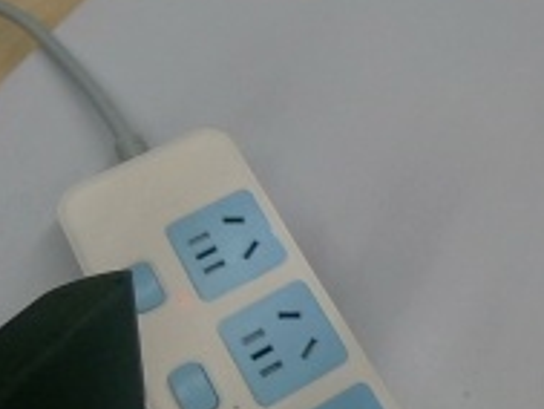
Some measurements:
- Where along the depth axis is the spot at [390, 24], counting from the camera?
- 307 millimeters
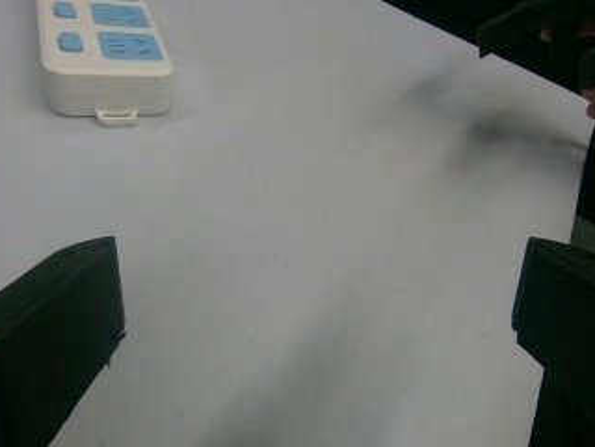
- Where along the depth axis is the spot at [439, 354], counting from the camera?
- 189 millimeters
